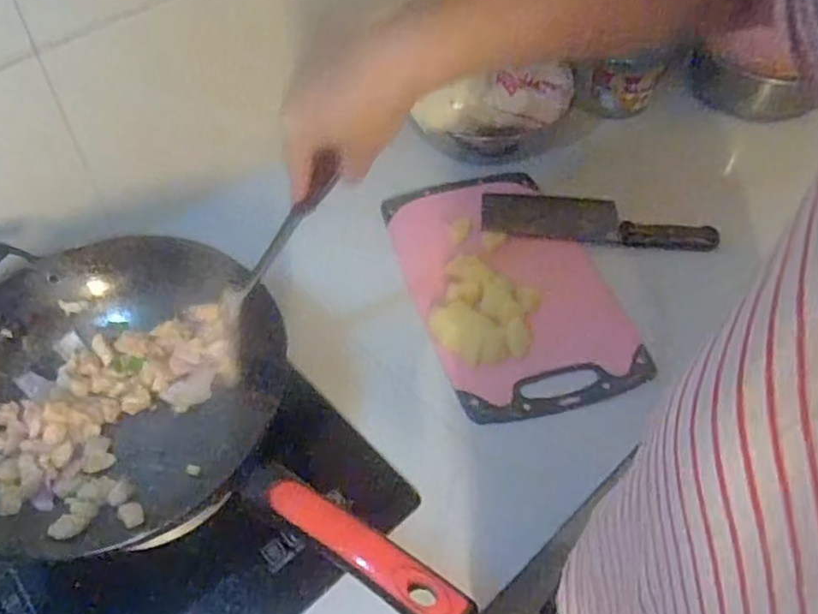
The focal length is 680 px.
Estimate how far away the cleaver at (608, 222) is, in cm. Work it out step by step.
Edges: (481, 210), (719, 236)
Real size ~ 29.9 cm
Apparent size = sqrt((719 - 481)**2 + (236 - 210)**2) = 239 px
Depth = focal length * real size / apparent size = 680 * 29.9 / 239 = 85.1 cm
